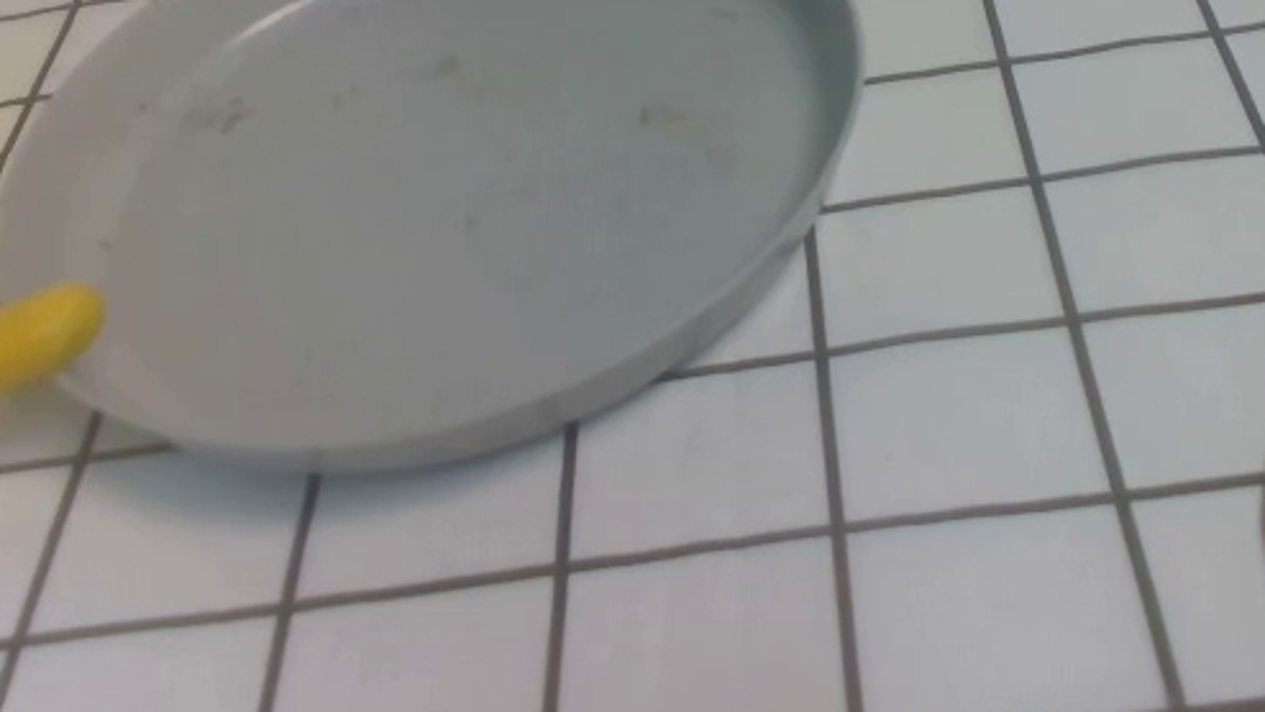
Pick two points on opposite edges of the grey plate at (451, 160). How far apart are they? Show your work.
True size ≈ 18.2 cm
Opposite edges: (54, 329), (851, 0)
Size in pixels = √((851 - 54)² + (329 - 0)²) = 862 px
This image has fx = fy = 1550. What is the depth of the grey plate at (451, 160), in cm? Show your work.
Distance = focal length · true size / size in pixels = 1550 · 18.2 / 862 = 32.7 cm
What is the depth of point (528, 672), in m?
0.26
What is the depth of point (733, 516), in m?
0.28
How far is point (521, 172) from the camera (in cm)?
35.3
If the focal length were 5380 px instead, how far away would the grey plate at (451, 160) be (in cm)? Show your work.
Distance = focal length · true size / size in pixels = 5380 · 18.2 / 862 = 113.6 cm
